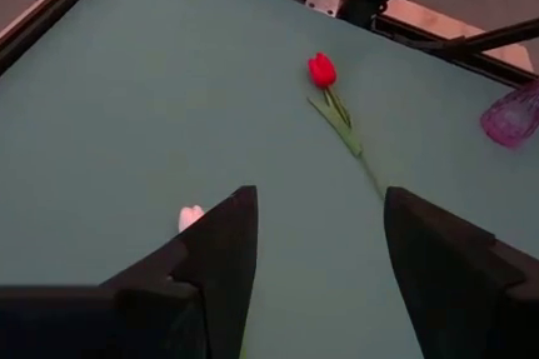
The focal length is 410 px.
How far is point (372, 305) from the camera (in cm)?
38.9
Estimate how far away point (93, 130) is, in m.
0.418
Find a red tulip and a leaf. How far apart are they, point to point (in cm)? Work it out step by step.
Red tulip: pixel (320, 66), depth: about 54.0 cm
Leaf: pixel (327, 110), depth: about 52.3 cm
Offset across the image: about 6.0 cm
Depth offset = 54.0 - 52.3 = 1.7 cm
Distance = sqrt(offset across the image^2 + depth offset^2) = sqrt(6.0^2 + 1.7^2) = 6.2 cm
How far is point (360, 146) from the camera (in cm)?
50.2
